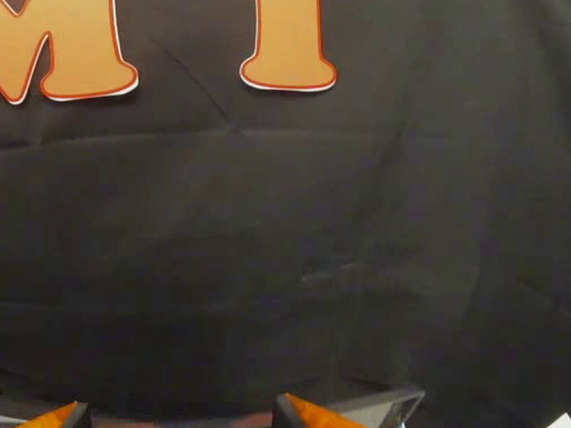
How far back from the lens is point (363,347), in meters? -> Roughly 0.988 meters from the viewpoint.
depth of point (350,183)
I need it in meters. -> Depth: 0.760 meters.
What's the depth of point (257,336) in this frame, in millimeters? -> Somewhere near 867 millimeters.
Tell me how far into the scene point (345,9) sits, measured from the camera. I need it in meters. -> 0.600 meters from the camera.
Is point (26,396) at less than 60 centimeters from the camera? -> No
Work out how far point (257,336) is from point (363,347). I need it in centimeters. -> They're about 34.2 centimeters apart.
